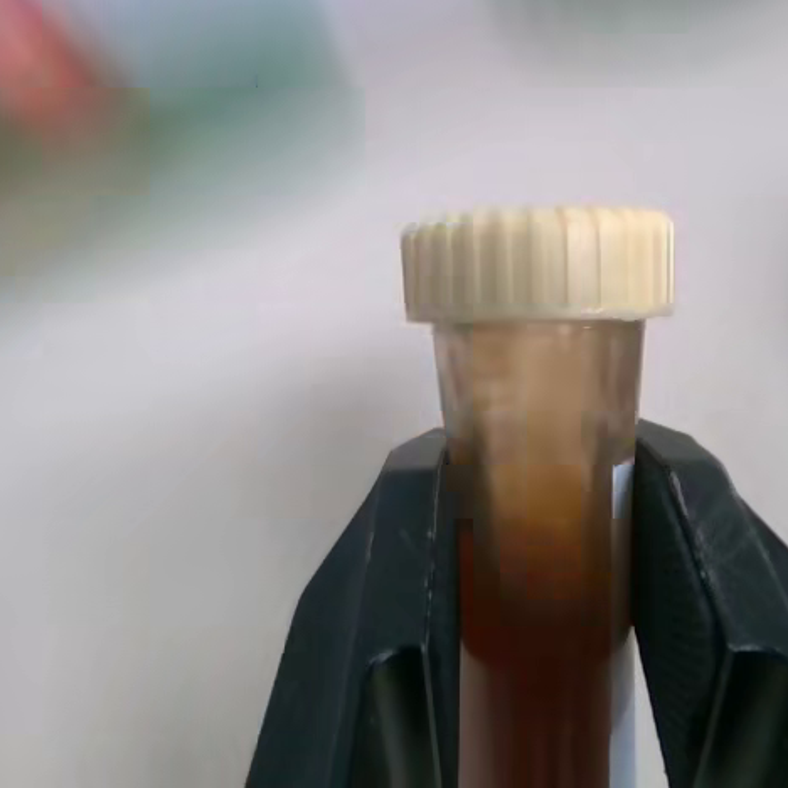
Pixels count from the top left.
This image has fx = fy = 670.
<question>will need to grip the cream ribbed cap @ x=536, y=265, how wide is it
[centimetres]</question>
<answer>about 1.2 cm</answer>
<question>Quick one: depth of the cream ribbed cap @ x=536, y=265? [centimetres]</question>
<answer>about 7.1 cm</answer>
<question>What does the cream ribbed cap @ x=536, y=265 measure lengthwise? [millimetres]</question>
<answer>about 32 mm</answer>
